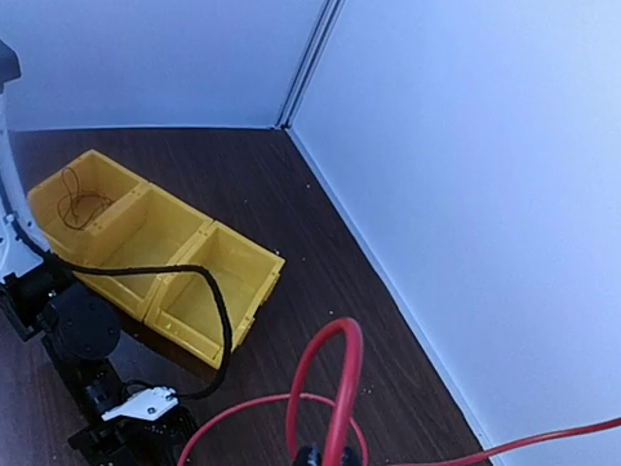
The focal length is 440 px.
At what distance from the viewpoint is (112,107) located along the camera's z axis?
836 mm

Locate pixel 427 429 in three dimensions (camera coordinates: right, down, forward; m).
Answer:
(0.177, 0.298, 0.603)

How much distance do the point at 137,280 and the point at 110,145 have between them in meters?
0.325

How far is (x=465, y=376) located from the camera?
2.225 ft

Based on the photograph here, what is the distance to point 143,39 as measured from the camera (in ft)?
2.485

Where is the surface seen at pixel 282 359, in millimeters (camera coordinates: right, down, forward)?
(-41, 180, 605)

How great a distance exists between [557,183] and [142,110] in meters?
0.808

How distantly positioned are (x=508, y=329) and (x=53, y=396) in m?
0.632

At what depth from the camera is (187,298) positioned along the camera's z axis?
0.612 m

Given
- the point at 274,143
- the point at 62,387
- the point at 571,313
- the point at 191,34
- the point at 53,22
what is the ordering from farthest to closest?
the point at 274,143 > the point at 191,34 > the point at 53,22 > the point at 571,313 > the point at 62,387

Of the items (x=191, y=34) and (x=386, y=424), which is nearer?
(x=386, y=424)

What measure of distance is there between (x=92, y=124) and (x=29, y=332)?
1.992ft

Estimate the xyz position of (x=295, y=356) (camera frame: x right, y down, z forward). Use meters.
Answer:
(-0.023, 0.179, 0.616)

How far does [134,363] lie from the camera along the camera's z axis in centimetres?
51.5

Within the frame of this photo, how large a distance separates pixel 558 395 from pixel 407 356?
255 mm

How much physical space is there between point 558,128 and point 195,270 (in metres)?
0.530

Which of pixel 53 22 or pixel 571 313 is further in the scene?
pixel 53 22

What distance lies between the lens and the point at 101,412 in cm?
37.3

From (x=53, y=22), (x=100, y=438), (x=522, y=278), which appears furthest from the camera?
(x=53, y=22)

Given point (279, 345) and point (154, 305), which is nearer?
point (154, 305)

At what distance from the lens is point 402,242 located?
2.574ft

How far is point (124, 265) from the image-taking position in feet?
1.986

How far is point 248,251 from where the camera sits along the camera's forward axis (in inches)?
24.88
